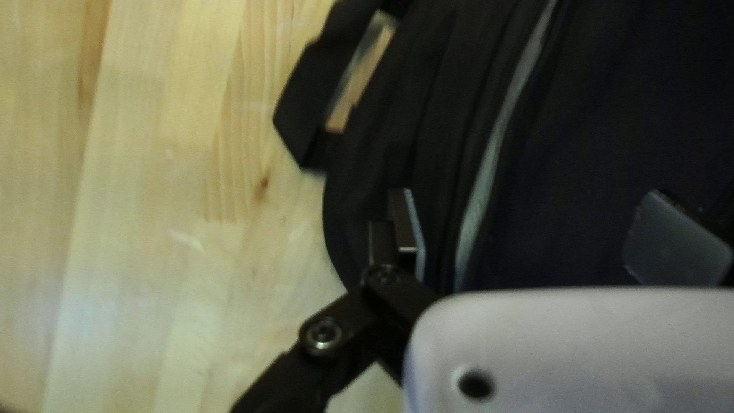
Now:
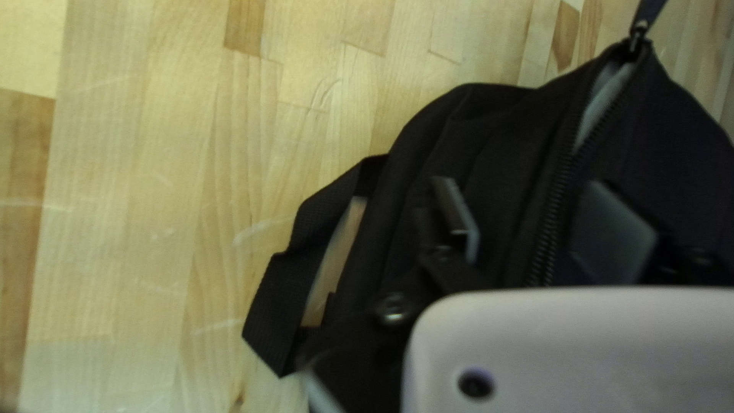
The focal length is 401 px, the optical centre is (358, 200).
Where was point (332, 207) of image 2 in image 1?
[367, 19]
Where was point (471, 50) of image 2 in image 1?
out of view
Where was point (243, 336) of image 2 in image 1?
[273, 121]
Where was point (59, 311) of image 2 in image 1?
[126, 44]
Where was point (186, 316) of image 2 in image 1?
[228, 86]
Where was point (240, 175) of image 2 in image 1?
out of view
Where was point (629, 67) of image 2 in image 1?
out of view
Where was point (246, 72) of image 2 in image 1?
out of view
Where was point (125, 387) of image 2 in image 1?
[172, 133]
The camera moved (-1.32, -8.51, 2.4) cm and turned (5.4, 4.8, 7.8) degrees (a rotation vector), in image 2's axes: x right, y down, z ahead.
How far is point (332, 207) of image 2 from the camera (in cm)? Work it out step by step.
Match in image 1: (367, 19)
Lens distortion: small
Corrected for the turn = (367, 19) rotated by (-5.4, -4.8, -7.8) degrees = (312, 65)
Shift in y = 65 - 207 = -142 px
Pixels from centre = 65 - 200 = -135 px
Depth = (focal length * move down - pixels from centre * move ahead) / shift = (401 * (-8.51) - (-135) * 2.4) / (-142) = (-3412.51 - (-324)) / (-142) = -3088.51 / (-142) = 21.8 cm
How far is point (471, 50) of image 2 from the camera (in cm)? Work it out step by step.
Match in image 1: out of view, so can't triangulate
Depth ~ 26.1 cm
